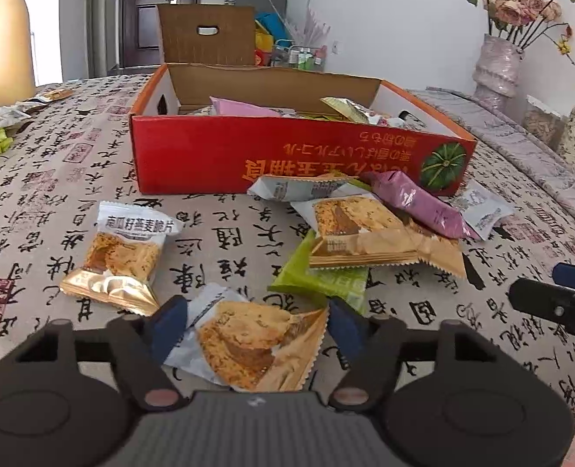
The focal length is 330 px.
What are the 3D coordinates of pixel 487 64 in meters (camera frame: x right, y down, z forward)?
(0.531, -0.427, 0.643)

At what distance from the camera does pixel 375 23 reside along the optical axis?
4.345 feet

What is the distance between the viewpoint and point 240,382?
0.424 ft

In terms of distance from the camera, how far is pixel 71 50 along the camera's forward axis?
2.030 m

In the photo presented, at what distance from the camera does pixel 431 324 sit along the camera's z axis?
0.185m

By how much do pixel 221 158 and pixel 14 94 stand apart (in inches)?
20.07

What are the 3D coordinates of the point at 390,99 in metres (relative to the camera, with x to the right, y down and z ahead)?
(0.151, -0.190, 0.425)

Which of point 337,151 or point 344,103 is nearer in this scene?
point 337,151

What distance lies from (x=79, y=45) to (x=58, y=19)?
65.7cm

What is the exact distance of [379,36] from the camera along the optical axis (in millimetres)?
1325

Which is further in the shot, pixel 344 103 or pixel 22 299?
pixel 344 103

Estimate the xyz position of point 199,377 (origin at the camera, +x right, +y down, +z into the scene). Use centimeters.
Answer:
(-4.0, 6.8, 13.8)

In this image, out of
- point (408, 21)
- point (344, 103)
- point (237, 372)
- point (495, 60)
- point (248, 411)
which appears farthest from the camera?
point (408, 21)

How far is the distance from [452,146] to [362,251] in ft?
0.602

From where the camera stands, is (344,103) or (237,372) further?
(344,103)

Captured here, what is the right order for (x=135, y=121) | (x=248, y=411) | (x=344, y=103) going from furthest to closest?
(x=344, y=103) > (x=135, y=121) > (x=248, y=411)

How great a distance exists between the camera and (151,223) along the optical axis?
7.67 inches

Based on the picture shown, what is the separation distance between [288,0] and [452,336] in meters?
3.178

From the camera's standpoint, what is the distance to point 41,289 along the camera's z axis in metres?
0.155

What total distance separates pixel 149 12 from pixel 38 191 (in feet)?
15.168

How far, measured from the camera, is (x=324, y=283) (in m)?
0.173

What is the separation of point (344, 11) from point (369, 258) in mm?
1961

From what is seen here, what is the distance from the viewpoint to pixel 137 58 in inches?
145.26
